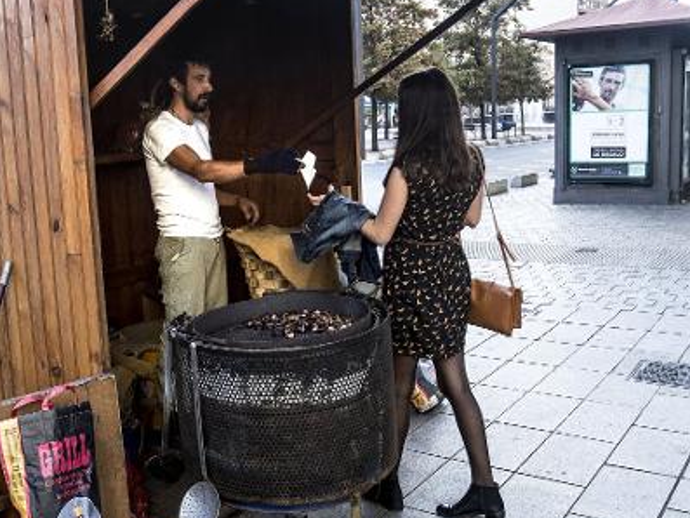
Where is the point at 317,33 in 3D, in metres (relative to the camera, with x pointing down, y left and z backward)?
(-1.46, 0.18, -5.74)

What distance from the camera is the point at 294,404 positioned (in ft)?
9.72

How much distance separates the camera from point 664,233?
38.8ft

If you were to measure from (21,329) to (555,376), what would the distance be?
12.0 ft

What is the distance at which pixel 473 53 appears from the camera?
41.5 meters

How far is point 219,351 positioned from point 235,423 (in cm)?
25

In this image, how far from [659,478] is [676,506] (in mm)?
301

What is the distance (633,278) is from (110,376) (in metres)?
6.98

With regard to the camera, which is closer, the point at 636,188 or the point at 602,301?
the point at 602,301

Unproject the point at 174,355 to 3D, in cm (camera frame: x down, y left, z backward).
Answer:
(36, 64, -327)

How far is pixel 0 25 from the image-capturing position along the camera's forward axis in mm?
3413

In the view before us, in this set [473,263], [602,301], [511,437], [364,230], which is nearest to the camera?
[364,230]

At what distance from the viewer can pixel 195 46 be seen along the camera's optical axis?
5.45 metres

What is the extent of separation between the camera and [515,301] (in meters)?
4.08

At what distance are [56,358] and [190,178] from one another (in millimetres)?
1168

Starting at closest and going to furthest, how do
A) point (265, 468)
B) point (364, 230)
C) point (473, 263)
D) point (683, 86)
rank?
point (265, 468) < point (364, 230) < point (473, 263) < point (683, 86)

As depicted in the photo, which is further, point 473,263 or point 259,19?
point 473,263

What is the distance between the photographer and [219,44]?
220 inches

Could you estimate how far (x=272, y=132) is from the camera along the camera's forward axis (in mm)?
5767

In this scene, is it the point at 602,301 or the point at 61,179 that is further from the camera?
the point at 602,301

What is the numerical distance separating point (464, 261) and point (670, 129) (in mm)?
11587

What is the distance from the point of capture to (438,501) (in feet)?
13.6

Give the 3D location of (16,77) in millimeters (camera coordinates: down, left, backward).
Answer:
(-703, 1271, -3383)
